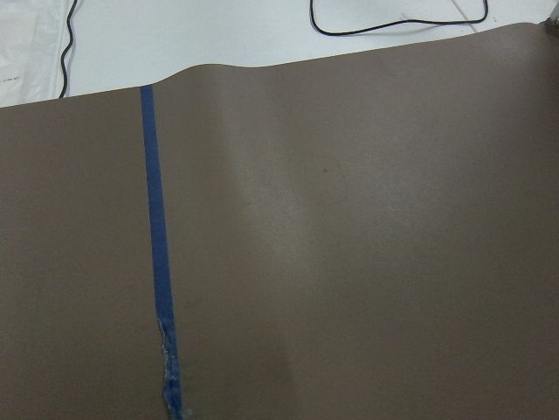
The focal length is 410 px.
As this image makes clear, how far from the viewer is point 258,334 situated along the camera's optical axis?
23.6 centimetres

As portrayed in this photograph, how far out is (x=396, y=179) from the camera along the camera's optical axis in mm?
290

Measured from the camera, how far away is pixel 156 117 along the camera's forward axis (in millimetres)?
319

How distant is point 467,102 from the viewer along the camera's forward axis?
0.33 meters

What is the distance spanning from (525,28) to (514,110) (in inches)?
4.26

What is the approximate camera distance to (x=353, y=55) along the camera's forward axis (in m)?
0.35

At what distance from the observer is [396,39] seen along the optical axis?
53.8cm

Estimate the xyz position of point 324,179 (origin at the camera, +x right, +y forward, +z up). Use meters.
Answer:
(0.032, 0.290, 0.023)

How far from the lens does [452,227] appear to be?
0.889 ft

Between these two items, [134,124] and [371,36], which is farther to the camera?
[371,36]

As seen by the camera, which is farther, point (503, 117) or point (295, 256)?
point (503, 117)

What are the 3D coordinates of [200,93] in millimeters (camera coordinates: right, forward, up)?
(-64, 329, 96)

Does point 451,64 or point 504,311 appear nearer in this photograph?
point 504,311

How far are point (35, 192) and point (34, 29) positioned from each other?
37.5 cm

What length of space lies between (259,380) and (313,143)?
171 millimetres

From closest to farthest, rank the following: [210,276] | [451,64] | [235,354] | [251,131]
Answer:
[235,354], [210,276], [251,131], [451,64]

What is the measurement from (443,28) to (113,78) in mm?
436

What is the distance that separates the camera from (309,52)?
0.52 meters

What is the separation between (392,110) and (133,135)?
8.00 inches

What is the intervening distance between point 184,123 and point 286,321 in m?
0.17

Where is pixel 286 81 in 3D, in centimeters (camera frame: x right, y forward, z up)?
(0.6, 33.9, 10.9)

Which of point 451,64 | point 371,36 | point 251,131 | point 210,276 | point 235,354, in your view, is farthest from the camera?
point 371,36

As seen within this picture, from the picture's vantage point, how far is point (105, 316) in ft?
0.79
